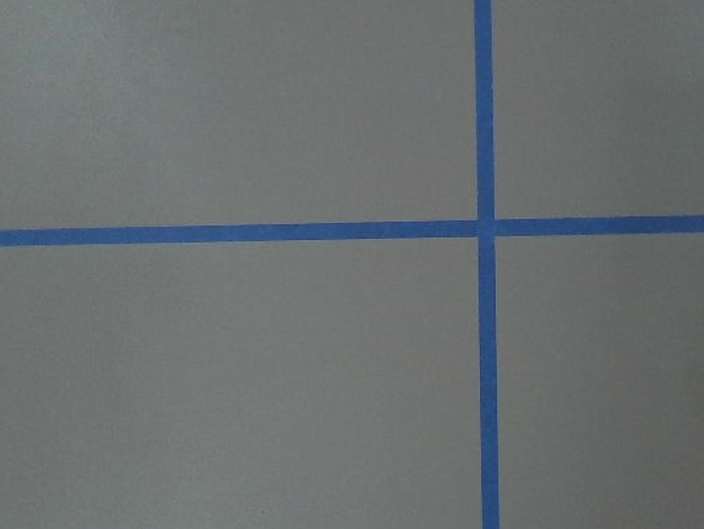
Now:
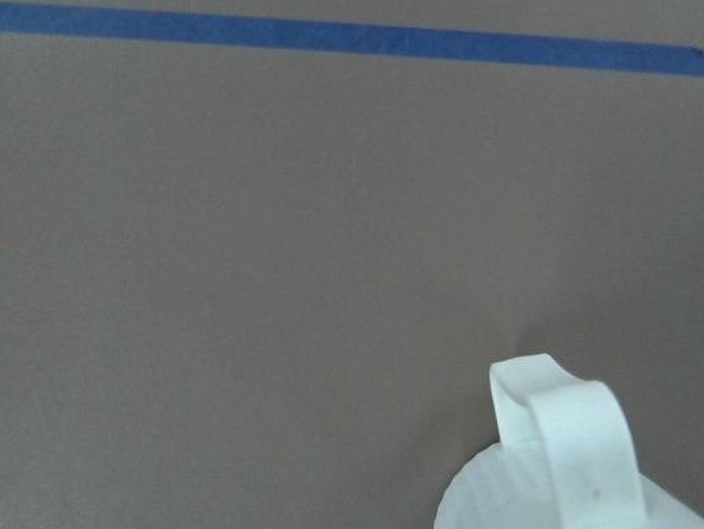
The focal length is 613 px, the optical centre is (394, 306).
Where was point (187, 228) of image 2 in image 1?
[657, 343]
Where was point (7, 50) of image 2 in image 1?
[540, 247]
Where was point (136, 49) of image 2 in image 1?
[618, 240]
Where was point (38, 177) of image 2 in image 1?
[564, 319]
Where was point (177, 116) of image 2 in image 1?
[645, 277]
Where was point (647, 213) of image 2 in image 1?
out of view
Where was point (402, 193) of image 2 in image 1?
out of view
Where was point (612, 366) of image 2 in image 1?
out of view
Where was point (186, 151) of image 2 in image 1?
[653, 297]
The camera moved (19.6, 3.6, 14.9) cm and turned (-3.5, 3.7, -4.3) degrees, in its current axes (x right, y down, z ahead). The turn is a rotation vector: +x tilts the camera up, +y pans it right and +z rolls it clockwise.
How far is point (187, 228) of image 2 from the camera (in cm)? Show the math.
In image 1: (657, 343)
Lens distortion: small
Without the rotation = (657, 343) rotated by (3.5, -3.7, 4.3) degrees = (609, 323)
Shift in x = 609 - 187 = 422 px
Pixels from centre = 609 - 394 = 215 px
Depth = (focal length * move right - pixels from centre * move ahead) / shift = (613 * 19.6 - 215 * 14.9) / 422 = (12014.8 - 3203.5) / 422 = 8811.3 / 422 = 20.9 cm
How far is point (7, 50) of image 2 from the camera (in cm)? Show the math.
In image 1: (540, 247)
Lens distortion: small
Without the rotation = (540, 247) rotated by (3.5, -3.7, 4.3) degrees = (505, 220)
Shift in x = 505 - 7 = 498 px
Pixels from centre = 505 - 394 = 111 px
Depth = (focal length * move right - pixels from centre * move ahead) / shift = (613 * 19.6 - 111 * 14.9) / 498 = (12014.8 - 1653.9) / 498 = 10360.9 / 498 = 20.8 cm
